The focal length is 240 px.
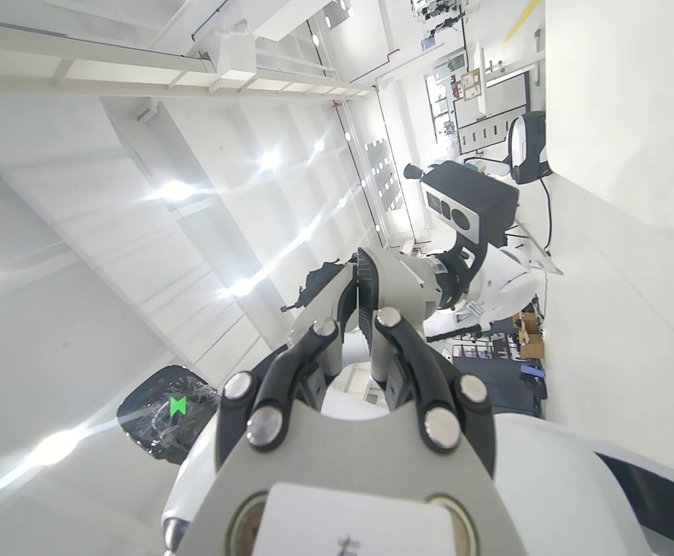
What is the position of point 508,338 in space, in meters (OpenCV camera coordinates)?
(2.758, 1.441, 4.272)

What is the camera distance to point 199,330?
4.751 metres

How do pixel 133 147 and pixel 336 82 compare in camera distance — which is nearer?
pixel 133 147

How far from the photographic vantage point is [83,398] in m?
3.434

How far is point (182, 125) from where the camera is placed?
14.344ft

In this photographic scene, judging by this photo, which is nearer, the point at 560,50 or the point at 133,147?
the point at 560,50

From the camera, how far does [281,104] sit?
20.044ft

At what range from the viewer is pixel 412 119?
7.230 m

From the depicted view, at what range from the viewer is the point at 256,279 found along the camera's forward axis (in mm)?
5505

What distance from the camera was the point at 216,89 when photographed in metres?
4.695

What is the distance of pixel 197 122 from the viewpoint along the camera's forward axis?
4580 mm

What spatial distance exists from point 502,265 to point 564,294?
10.135 feet

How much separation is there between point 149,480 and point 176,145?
576.9 centimetres

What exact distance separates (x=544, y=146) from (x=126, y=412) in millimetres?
3185

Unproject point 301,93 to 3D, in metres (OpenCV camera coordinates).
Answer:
(-1.521, -4.572, 6.424)

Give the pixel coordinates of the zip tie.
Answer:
(288,307)

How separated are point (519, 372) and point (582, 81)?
519.7cm
